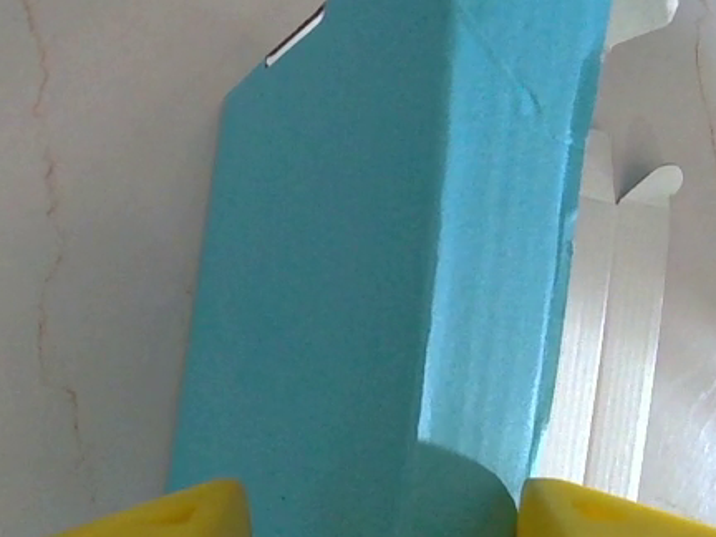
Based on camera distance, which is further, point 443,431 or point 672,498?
point 672,498

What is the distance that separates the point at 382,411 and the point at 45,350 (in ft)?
0.436

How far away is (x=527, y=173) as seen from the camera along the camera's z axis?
0.087 metres

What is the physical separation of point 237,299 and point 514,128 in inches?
3.42

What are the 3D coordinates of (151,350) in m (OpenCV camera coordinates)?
(-0.061, 0.024, 0.194)

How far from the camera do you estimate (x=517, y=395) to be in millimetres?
88

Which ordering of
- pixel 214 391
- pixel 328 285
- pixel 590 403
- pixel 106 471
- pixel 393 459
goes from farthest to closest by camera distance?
pixel 590 403 > pixel 106 471 > pixel 214 391 > pixel 328 285 > pixel 393 459

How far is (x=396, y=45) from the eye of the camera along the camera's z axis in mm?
94

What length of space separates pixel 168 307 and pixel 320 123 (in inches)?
3.95

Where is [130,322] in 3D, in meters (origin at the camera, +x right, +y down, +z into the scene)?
(-0.067, 0.016, 0.192)

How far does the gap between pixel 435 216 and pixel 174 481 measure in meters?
0.139

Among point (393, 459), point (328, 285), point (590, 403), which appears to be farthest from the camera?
point (590, 403)

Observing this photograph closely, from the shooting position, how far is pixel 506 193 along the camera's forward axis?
8.6 centimetres

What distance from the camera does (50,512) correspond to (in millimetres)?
185

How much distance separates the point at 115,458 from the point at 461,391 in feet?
0.466

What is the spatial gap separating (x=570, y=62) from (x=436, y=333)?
0.042m

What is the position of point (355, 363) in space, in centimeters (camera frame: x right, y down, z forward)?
(0.0, 1.4, 9.5)

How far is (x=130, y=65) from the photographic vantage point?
190mm

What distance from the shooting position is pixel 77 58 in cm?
18.4

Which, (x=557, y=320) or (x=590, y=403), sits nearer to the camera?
(x=557, y=320)

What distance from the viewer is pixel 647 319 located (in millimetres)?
264

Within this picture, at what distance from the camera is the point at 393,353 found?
86 millimetres
